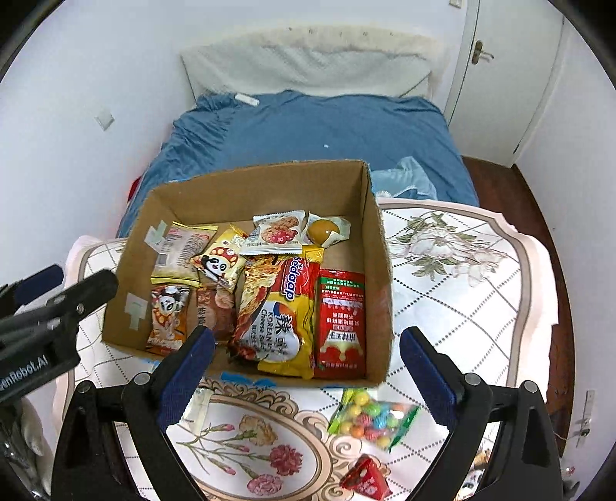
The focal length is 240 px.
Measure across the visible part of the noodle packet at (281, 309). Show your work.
Real size ≈ 9.0 cm
Opposite edges: (239, 306), (313, 312)
Size in the image = √((313 - 239)² + (312 - 306)²) = 74 px
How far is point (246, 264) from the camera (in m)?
0.323
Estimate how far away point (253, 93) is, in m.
1.144
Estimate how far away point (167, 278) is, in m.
0.313
